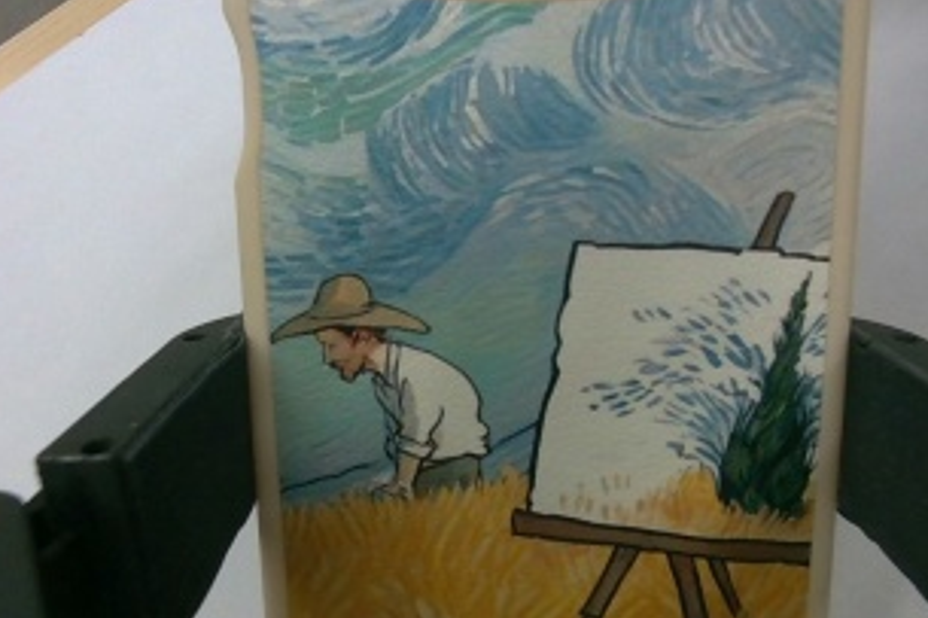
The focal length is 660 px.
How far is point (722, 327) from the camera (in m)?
0.075
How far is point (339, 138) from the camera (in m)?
0.073
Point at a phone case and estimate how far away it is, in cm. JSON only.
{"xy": [552, 156], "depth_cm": 7.3}
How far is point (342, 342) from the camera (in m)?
0.076
